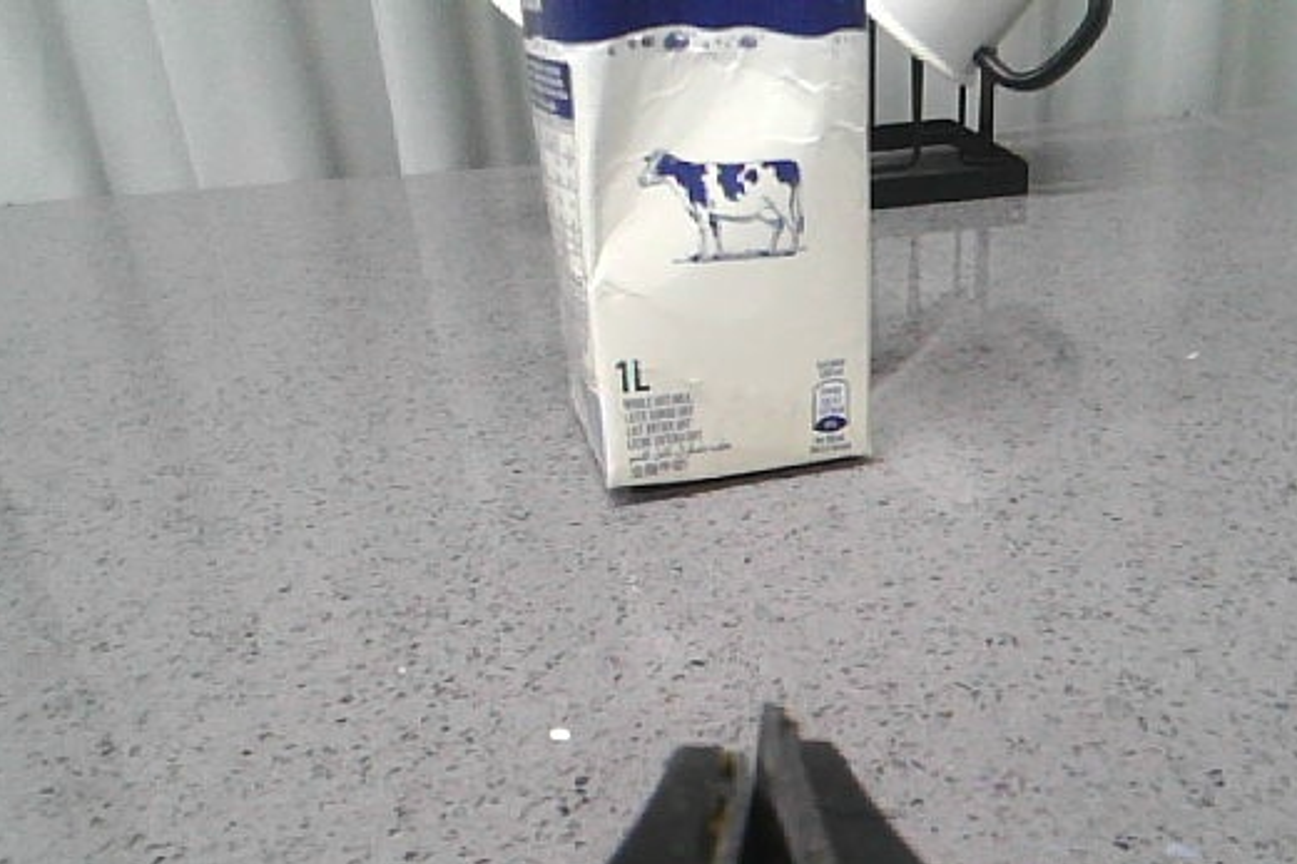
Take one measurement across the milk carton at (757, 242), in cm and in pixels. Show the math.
Actual span ≈ 7.9 cm
Opposite edges: (556, 242), (867, 242)
Span in pixels = 867 - 556 = 311 px
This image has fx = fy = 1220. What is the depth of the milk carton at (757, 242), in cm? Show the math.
Depth = focal length * actual span / span in pixels = 1220 * 7.9 / 311 = 31.0 cm
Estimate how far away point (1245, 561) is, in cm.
27.8
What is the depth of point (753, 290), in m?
0.303
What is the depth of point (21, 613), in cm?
29.2
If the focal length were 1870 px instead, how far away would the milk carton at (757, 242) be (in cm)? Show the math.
Depth = focal length * actual span / span in pixels = 1870 * 7.9 / 311 = 47.5 cm
